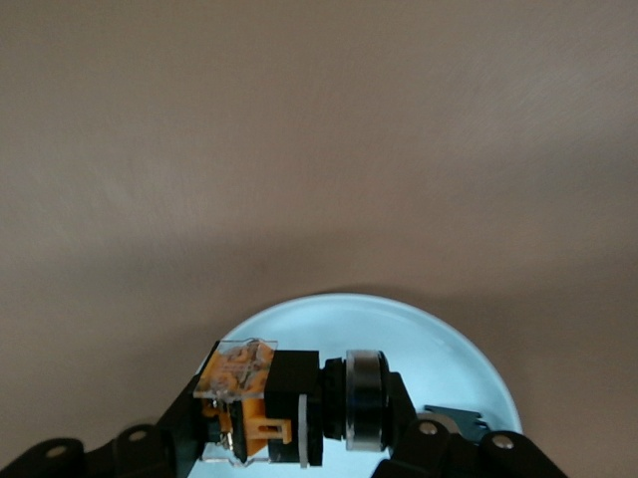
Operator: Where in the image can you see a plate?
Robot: (428, 333)
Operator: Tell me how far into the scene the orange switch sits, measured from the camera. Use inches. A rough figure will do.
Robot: 5
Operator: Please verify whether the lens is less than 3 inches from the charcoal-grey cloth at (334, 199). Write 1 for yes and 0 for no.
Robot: charcoal-grey cloth not visible
